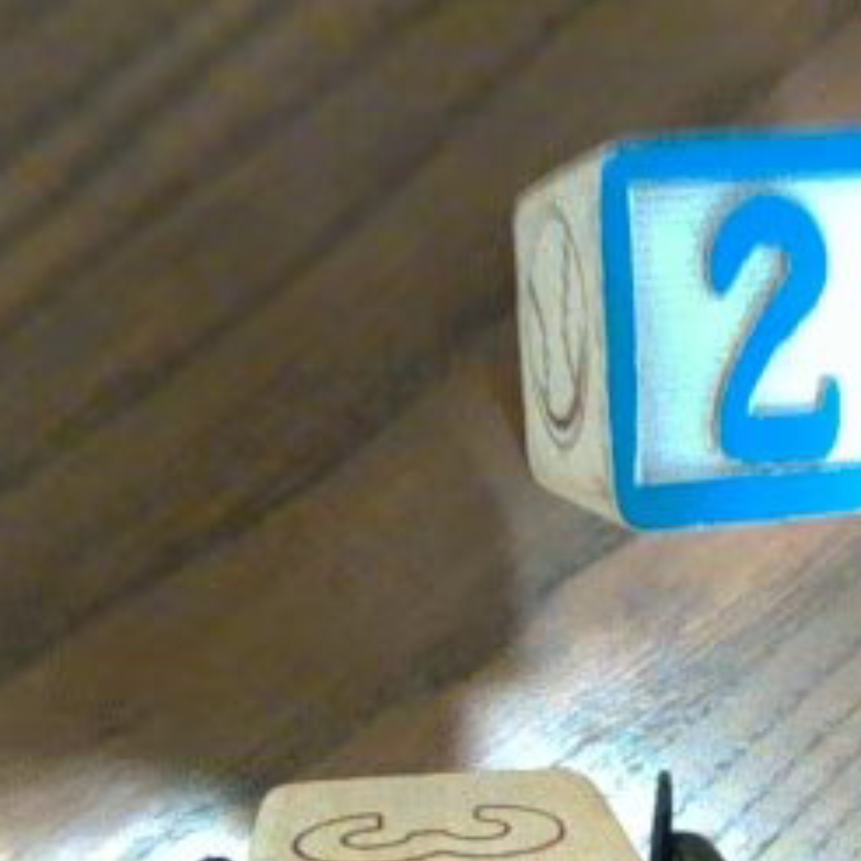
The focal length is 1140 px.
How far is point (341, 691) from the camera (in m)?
0.12
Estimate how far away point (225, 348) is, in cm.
11.1
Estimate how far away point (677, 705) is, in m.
0.12
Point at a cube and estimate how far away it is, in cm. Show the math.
Location: (740, 260)
Endpoints: (736, 134), (748, 522)
Span in pixels = √((748 − 736)² + (522 − 134)²) = 388 px
Physical span ≈ 3.0 cm
Distance = focal length × physical span ÷ span in pixels = 1140 × 3.0 ÷ 388 = 8.8 cm
